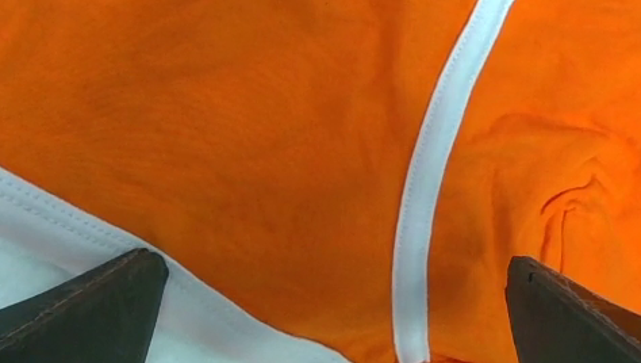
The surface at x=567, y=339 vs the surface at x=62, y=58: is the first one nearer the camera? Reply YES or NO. YES
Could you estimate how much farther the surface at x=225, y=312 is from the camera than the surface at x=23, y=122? About 3 centimetres
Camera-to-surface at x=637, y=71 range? About 17 centimetres
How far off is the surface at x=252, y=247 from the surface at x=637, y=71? About 13 centimetres
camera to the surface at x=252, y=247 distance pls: About 16 centimetres
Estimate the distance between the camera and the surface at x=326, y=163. About 16 centimetres
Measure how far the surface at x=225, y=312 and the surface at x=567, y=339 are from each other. About 9 centimetres
